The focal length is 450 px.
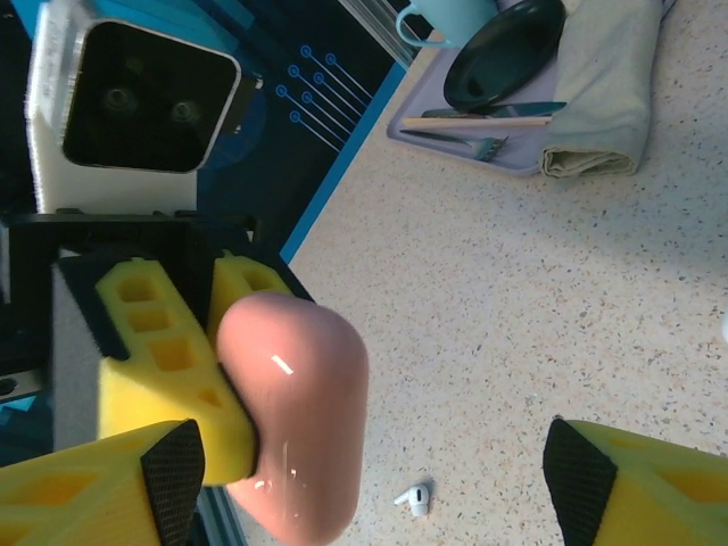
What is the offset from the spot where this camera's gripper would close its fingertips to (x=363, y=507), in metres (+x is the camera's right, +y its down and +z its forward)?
(-0.003, 0.159, 0.279)

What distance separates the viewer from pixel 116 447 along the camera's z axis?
0.252 ft

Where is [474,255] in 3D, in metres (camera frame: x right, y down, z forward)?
(0.102, -0.021, 0.415)

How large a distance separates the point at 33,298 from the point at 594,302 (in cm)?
31.6

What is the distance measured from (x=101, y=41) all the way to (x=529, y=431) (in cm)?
30.9

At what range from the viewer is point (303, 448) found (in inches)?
3.75

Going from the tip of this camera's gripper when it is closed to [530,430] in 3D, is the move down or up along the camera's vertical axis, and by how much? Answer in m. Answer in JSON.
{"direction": "down", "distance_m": 0.070}

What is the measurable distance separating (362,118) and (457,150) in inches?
12.74

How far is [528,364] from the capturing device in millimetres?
326

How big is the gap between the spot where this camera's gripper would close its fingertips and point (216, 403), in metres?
0.036

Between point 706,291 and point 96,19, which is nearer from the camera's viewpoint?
point 96,19

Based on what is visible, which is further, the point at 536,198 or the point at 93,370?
the point at 536,198

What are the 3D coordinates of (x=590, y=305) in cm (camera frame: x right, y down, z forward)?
(15.9, 2.0, 31.2)

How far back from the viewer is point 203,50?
119 millimetres

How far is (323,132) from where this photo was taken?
744mm

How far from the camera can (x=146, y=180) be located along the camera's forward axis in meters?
0.145

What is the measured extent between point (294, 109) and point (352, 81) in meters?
0.116

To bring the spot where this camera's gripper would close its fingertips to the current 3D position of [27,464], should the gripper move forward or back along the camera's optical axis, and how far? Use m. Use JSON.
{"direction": "back", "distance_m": 0.023}

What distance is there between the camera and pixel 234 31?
25.12 inches

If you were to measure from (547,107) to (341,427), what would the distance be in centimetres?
41.2

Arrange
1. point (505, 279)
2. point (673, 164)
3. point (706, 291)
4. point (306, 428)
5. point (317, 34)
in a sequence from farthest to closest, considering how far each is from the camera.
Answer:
point (317, 34)
point (505, 279)
point (673, 164)
point (706, 291)
point (306, 428)

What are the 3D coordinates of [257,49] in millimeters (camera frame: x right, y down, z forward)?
(-161, -340, 659)

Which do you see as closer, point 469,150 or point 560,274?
point 560,274

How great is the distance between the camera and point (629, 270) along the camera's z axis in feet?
0.996

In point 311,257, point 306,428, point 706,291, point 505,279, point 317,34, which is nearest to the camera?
point 306,428

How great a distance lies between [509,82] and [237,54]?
40.1cm

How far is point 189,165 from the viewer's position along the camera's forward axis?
141 mm
